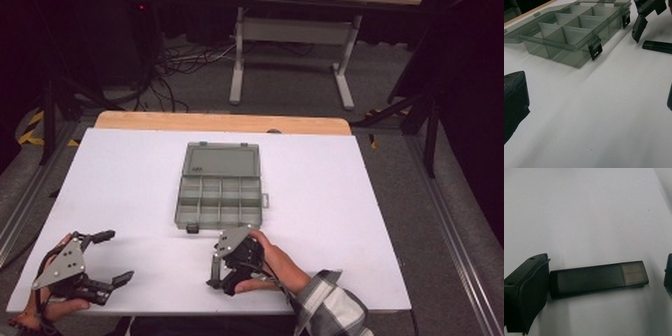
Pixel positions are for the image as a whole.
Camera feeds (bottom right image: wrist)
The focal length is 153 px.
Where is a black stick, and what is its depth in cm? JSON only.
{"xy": [598, 279], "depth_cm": 9.4}
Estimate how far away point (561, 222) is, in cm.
12.3
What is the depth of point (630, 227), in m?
0.12
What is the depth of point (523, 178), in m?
0.14
